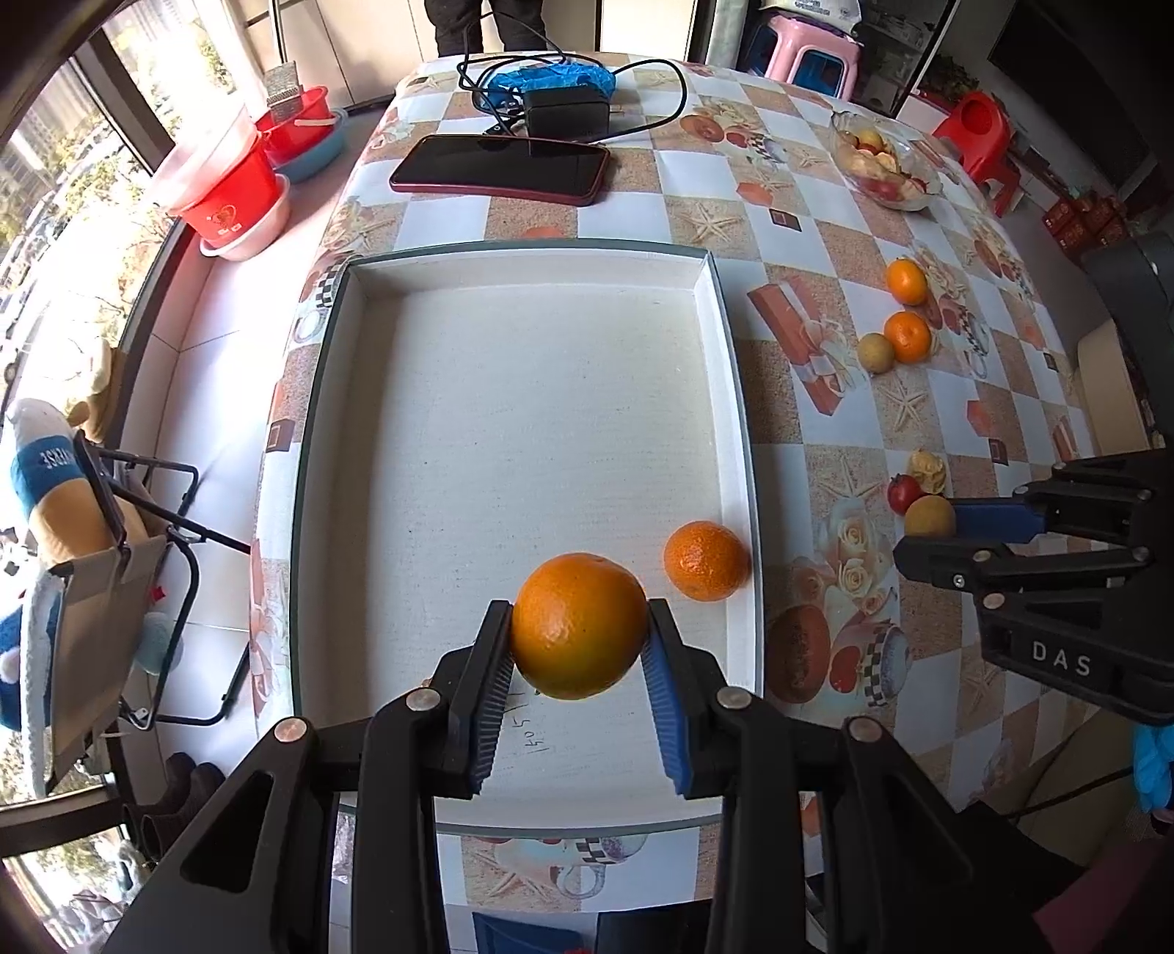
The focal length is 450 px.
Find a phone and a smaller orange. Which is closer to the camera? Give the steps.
Phone: at (503, 167), depth ≈ 26.7 cm
Smaller orange: at (706, 561), depth ≈ 17.8 cm
Compare the depths: 17.8 < 26.7
Closer: smaller orange
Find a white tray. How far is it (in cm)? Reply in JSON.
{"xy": [723, 344], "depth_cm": 21.2}
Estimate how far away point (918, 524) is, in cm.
14.3
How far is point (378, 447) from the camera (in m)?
0.222
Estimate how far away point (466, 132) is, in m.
0.290
